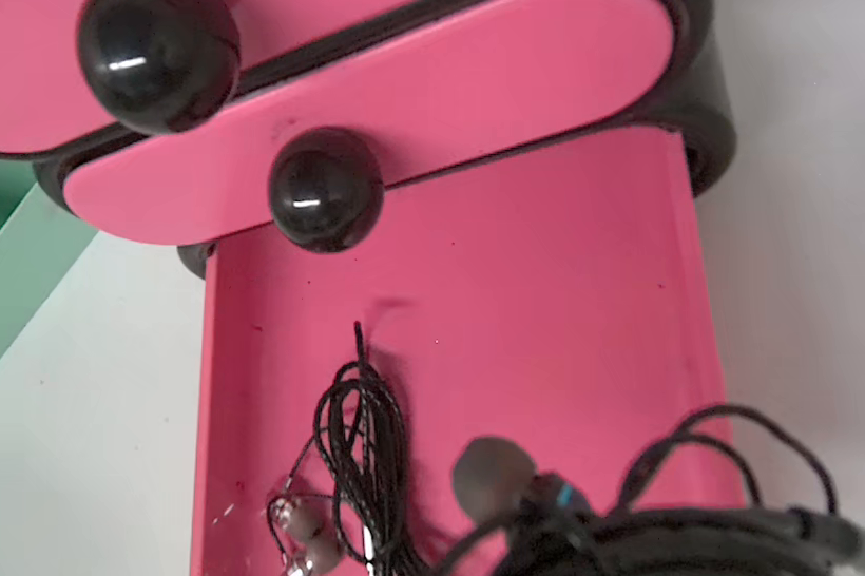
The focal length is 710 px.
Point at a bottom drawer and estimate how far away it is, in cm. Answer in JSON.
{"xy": [518, 287], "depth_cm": 24.3}
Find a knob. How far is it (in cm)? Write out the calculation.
Pixel: (159, 40)
Edge pixels: (84, 73), (233, 23)
Apparent size = sqrt((233 - 84)**2 + (73 - 23)**2) = 157 px
Physical size ~ 2.9 cm
Depth = focal length * physical size / apparent size = 710 * 2.9 / 157 = 13.1 cm
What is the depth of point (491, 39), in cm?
15.6
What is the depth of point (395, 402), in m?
0.246
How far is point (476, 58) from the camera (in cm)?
16.2
